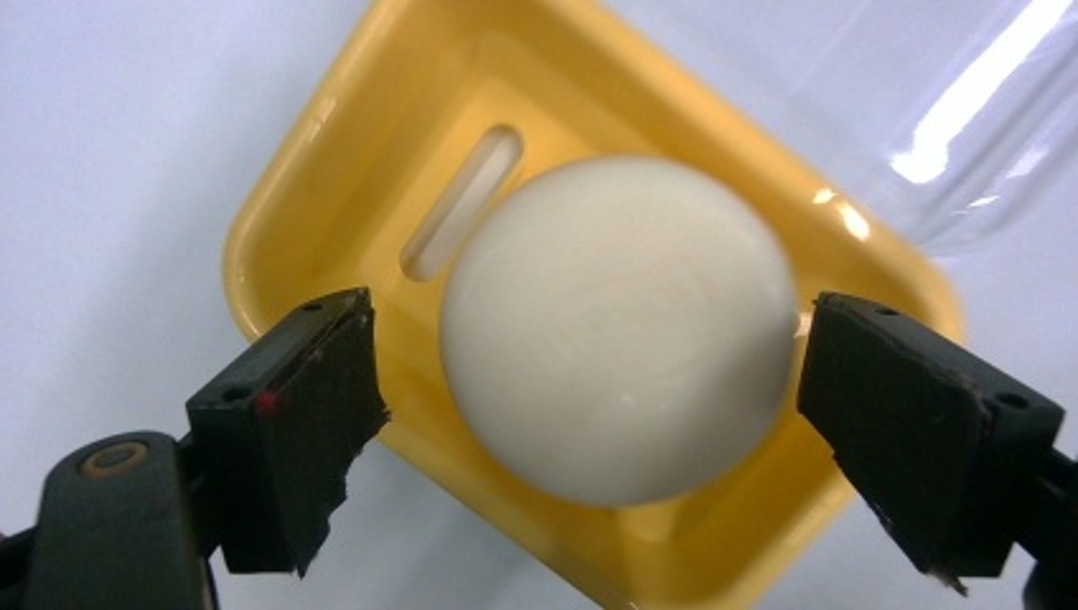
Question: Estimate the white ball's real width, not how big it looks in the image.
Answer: Around 6.6 cm, I'd say.

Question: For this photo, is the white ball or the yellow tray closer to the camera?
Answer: It looks like the white ball is nearer.

